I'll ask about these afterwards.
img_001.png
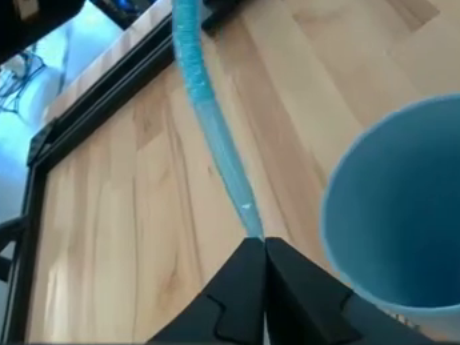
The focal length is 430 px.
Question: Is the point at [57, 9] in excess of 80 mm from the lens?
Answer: yes

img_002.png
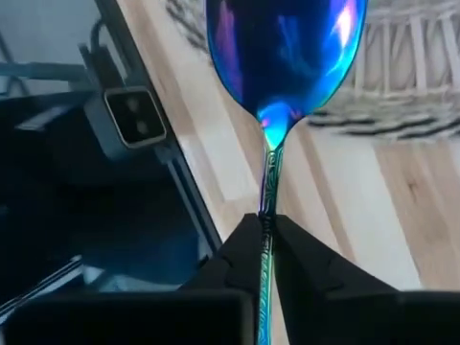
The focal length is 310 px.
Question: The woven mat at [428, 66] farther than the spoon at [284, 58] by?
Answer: It's 64 mm farther away.

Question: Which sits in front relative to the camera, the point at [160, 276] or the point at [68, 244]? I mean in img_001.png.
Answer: The point at [160, 276] sits closer.

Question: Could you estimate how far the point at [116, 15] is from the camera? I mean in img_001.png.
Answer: I'd estimate 2440 mm.

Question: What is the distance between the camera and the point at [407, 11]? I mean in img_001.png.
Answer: It's about 341 mm away.

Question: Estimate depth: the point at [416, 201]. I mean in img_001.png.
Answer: Approximately 188 mm.

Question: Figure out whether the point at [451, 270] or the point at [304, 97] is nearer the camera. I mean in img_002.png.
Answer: The point at [304, 97], it seems.

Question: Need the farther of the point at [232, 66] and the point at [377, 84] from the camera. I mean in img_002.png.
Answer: Probably the point at [377, 84].

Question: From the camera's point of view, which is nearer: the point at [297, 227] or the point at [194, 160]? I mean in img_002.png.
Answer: The point at [297, 227] is closest.

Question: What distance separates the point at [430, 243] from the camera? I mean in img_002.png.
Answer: Looks like 186 mm.

